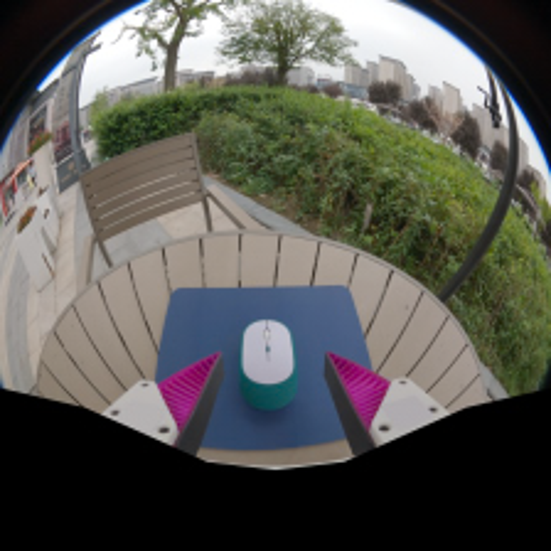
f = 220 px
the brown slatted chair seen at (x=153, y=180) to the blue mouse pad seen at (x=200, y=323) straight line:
64.3 centimetres.
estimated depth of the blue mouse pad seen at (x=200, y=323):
25.5 centimetres.
